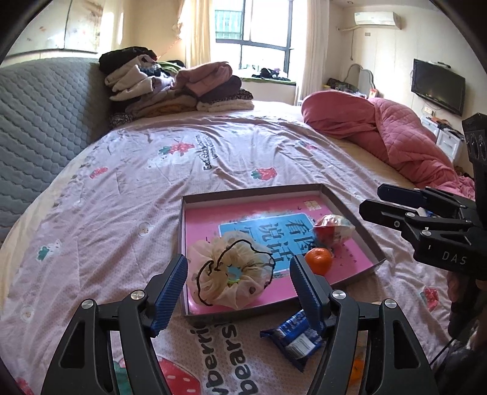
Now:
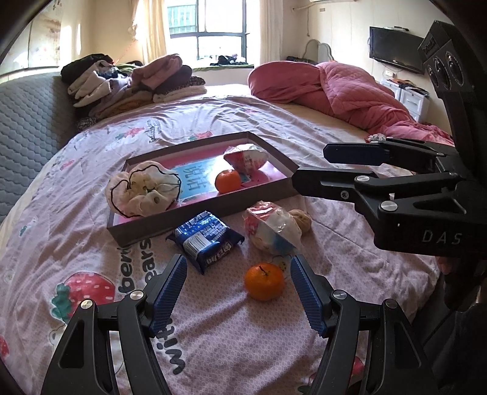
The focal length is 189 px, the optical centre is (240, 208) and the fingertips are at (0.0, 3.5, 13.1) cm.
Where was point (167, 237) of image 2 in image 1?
[261, 331]
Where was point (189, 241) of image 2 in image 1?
[294, 344]
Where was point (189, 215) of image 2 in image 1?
[286, 308]
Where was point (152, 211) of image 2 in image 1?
[245, 302]
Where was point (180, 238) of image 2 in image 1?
[284, 341]
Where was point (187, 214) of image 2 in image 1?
[283, 305]
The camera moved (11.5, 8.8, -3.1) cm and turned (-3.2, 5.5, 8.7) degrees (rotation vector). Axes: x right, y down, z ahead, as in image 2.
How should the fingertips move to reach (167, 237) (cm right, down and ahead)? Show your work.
In image 1: (261, 331)
Lens distortion: too large to triangulate
Depth: about 21.4 cm
Right of the camera: about -8.9 cm
Down from the camera: about 3.5 cm
Offset = (right, down, depth) - fingertips = (-8.9, 3.5, 21.4) - (0.0, 3.5, 13.1) = (-8.9, 0.0, 8.3) cm
Would the fingertips close on that exact spot? no
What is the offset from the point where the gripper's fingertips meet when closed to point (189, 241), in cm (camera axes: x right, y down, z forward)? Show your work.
In image 1: (294, 344)
Lens distortion: too large to triangulate
Depth: about 19.4 cm
Right of the camera: about -5.5 cm
Down from the camera: about 3.5 cm
Offset = (right, down, depth) - fingertips = (-5.5, 3.5, 19.4) - (0.0, 3.5, 13.1) = (-5.5, 0.0, 6.3) cm
Would the fingertips close on that exact spot? no
